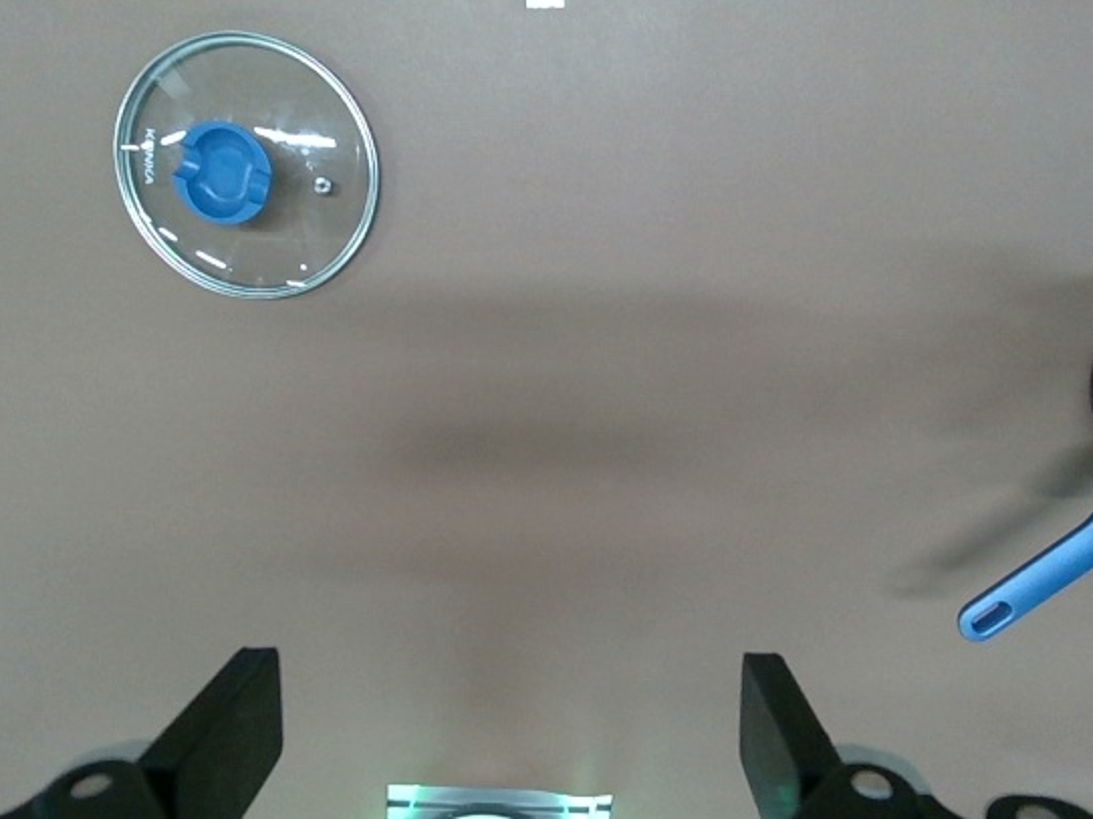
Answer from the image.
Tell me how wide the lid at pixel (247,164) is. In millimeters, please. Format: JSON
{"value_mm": 174}

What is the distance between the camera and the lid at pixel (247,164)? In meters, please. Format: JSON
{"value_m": 0.484}

